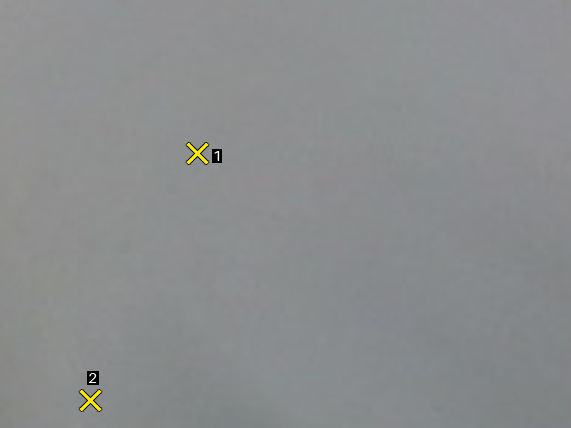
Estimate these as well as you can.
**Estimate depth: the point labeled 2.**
Looks like 6.1in.

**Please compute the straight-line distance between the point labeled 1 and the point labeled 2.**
About 2.8in, straight-line.

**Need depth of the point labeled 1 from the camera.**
The depth is 7.8in.

